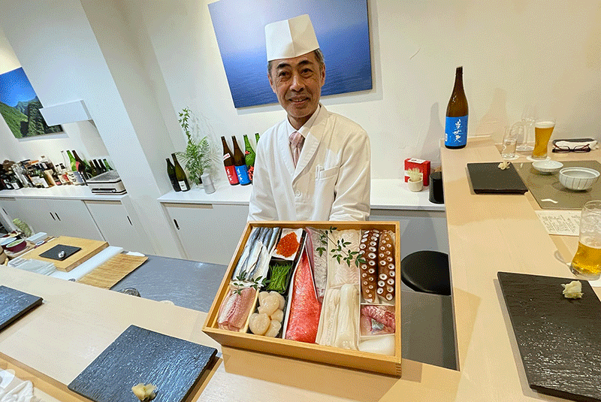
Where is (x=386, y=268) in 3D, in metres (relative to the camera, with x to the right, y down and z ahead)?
(0.19, 0.15, 0.62)

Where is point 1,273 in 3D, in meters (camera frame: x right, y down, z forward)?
(-1.35, 0.33, 1.24)

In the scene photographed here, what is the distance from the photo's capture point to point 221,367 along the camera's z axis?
2.03 feet

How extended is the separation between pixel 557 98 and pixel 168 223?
3145mm

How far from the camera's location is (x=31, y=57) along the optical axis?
2.43 m

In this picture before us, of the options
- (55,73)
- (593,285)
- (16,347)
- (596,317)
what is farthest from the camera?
(55,73)

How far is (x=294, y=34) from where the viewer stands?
1.13m

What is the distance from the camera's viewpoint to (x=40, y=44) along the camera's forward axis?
231 cm

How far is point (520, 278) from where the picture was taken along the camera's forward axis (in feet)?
2.06

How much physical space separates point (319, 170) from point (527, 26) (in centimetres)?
140

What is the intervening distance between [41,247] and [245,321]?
192cm

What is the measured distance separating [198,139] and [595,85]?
9.26ft

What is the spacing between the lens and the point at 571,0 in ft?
4.56

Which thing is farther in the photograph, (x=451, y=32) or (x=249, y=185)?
(x=249, y=185)

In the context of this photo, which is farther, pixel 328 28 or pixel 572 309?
pixel 328 28

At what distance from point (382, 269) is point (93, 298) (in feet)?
3.20

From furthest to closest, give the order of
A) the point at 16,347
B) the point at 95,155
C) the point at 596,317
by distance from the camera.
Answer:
the point at 95,155, the point at 16,347, the point at 596,317

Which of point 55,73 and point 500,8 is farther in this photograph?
point 55,73

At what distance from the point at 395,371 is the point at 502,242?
503 mm

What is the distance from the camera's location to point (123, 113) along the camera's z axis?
2293mm

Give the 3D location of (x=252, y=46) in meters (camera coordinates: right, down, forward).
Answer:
(-0.36, -1.14, 2.02)

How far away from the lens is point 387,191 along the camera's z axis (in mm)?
1988

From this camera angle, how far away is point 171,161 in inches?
106
